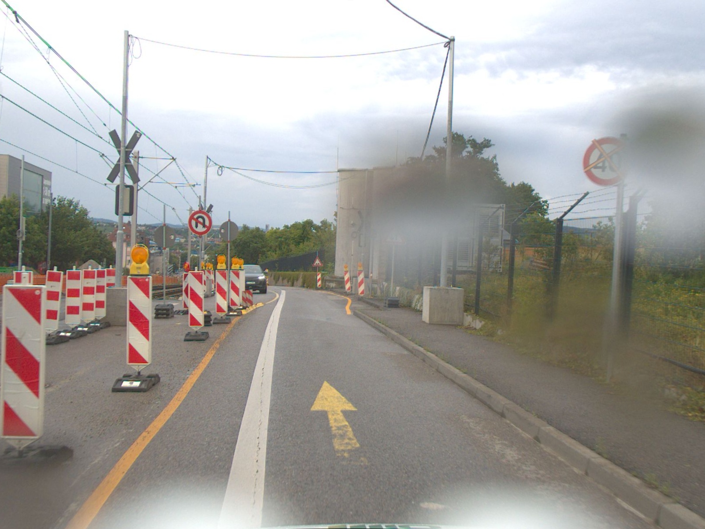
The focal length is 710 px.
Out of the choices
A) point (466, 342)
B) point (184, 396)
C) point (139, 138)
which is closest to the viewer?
point (184, 396)

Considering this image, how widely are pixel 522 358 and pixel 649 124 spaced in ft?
13.4

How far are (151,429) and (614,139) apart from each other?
6320mm

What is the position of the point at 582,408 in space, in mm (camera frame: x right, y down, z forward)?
(2313, 1381, 7181)

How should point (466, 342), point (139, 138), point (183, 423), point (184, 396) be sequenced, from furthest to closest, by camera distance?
point (139, 138)
point (466, 342)
point (184, 396)
point (183, 423)

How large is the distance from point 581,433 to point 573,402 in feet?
6.12

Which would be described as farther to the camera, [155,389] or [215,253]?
[215,253]

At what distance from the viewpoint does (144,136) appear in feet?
57.3

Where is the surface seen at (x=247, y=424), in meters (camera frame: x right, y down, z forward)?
(-0.99, 1.45, 6.77)

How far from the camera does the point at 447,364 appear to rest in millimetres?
10347

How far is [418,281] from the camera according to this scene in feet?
80.0

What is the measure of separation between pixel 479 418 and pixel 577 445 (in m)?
1.59

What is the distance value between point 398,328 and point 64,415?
37.4 ft

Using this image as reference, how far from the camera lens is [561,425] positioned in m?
6.42

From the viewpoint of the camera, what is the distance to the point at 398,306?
80.7 feet

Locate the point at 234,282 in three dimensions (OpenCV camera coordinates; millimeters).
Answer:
(-3516, 517, 21109)

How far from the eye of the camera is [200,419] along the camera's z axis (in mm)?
6981

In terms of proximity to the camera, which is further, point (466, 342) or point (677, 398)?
point (466, 342)

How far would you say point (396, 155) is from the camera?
173 ft

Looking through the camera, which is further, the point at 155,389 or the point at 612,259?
the point at 612,259

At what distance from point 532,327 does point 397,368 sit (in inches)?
125

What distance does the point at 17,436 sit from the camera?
4974mm

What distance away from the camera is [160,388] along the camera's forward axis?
8.60 meters
